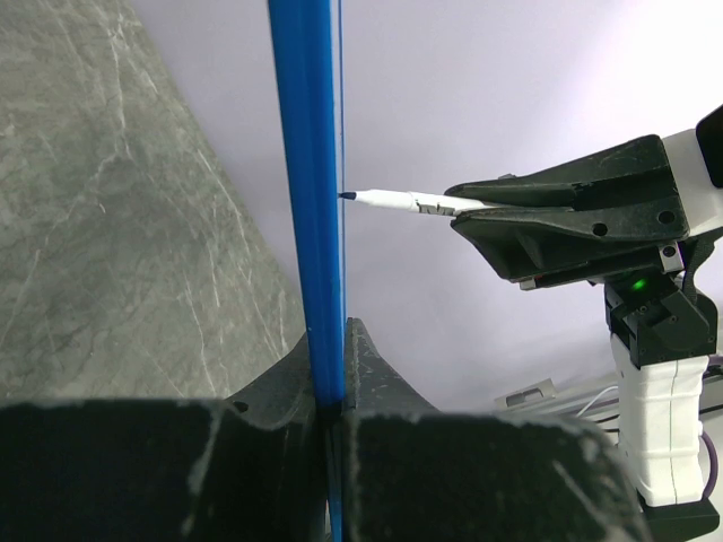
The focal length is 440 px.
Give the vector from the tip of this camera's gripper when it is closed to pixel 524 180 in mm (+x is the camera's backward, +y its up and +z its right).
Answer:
(-87, 68, 94)

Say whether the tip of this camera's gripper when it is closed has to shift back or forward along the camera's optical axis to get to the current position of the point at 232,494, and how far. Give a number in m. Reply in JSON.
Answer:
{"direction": "back", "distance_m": 0.110}

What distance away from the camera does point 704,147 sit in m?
0.236

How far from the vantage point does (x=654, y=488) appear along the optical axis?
40.8 cm

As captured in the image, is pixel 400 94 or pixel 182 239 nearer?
pixel 182 239

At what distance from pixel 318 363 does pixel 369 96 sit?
583mm

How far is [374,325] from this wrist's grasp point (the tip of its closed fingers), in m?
0.596

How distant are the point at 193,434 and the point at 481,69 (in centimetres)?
63.3

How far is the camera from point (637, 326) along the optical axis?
0.341 m

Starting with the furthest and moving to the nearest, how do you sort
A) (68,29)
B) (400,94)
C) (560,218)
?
(400,94), (68,29), (560,218)

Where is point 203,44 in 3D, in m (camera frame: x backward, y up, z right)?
(-0.598, 0.313, -0.213)

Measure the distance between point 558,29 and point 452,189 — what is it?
1.489 feet

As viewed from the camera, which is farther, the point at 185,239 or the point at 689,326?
the point at 185,239

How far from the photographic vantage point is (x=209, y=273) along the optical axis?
19.71 inches

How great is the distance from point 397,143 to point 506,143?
15.0cm

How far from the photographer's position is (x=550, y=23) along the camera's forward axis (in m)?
0.543

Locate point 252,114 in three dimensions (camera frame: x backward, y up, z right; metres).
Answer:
(-0.626, 0.226, -0.153)

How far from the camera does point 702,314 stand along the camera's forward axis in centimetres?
32.5

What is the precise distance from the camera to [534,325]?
710 millimetres

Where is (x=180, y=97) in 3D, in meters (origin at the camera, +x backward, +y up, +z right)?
(-0.593, 0.238, -0.243)

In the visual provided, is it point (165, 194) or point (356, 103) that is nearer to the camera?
point (165, 194)

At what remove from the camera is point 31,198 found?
1.076 ft

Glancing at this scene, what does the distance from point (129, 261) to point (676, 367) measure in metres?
0.474

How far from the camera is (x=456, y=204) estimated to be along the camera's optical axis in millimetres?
225

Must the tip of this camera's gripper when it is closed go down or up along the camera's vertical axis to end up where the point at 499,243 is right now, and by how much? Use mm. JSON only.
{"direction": "up", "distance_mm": 35}

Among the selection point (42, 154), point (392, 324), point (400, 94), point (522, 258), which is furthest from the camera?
point (392, 324)

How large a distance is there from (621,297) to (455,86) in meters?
0.366
